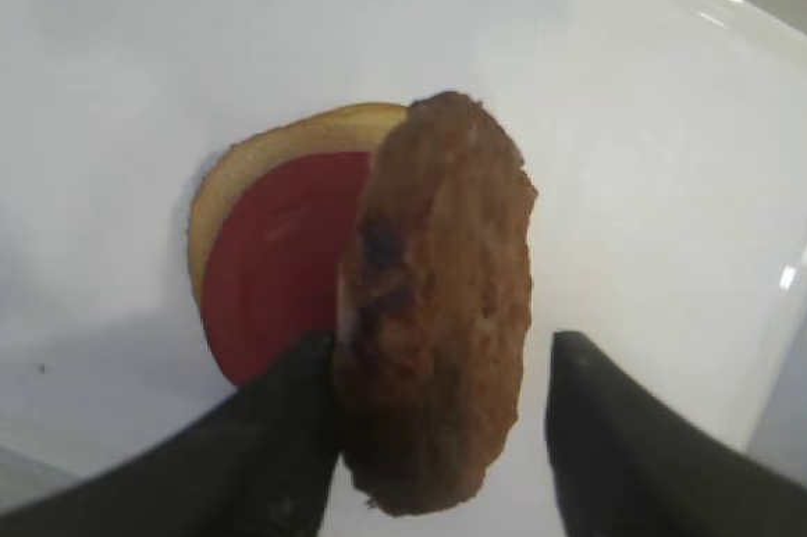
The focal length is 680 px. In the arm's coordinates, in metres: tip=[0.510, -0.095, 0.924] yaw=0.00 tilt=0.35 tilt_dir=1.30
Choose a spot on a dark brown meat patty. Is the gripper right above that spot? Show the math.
Dark brown meat patty: at (437, 305)
Going straight down, the gripper lands at: (446, 381)
Error right in the image ≈ -0.003 m
Error up in the image ≈ 0.015 m
Image right, in the arm's axes = (cos(yaw), sin(yaw)) = (cos(0.00), sin(0.00)) = (1.000, 0.000)
Image up, in the arm's axes = (-sin(yaw), cos(yaw)) = (0.000, 1.000)
Move = error right × image right + error up × image up = -0.003 × (1.000, 0.000) + 0.015 × (0.000, 1.000) = (-0.003, 0.015) m
Goal = tip + move = (0.510, -0.095) + (-0.003, 0.015) = (0.507, -0.080) m
Length of the move = √((-0.003)² + 0.015²) = 0.015 m
Lined up (within 0.02 m)? 0.015 < 0.02, so yes
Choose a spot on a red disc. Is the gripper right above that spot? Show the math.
Red disc: at (278, 277)
Going straight down, the gripper lands at: (446, 381)
Error right in the image ≈ -0.039 m
Error up in the image ≈ 0.013 m
Image right, in the arm's axes = (cos(yaw), sin(yaw)) = (cos(0.00), sin(0.00)) = (1.000, 0.000)
Image up, in the arm's axes = (-sin(yaw), cos(yaw)) = (0.000, 1.000)
Move = error right × image right + error up × image up = -0.039 × (1.000, 0.000) + 0.013 × (0.000, 1.000) = (-0.039, 0.013) m
Goal = tip + move = (0.510, -0.095) + (-0.039, 0.013) = (0.471, -0.082) m
Length of the move = √((-0.039)² + 0.013²) = 0.041 m
Lined up (within 0.02 m)? 0.041 ≥ 0.02, so no
